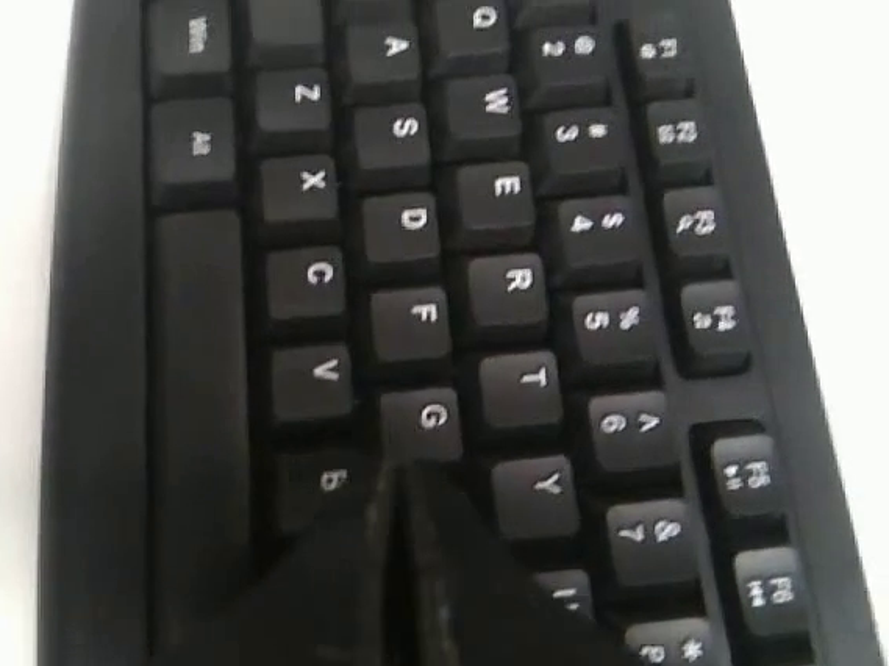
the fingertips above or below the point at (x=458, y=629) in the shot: Above.
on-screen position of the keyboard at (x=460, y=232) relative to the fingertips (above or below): Above.
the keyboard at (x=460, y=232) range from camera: 151 mm.
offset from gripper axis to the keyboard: 13 mm right; 40 mm up.
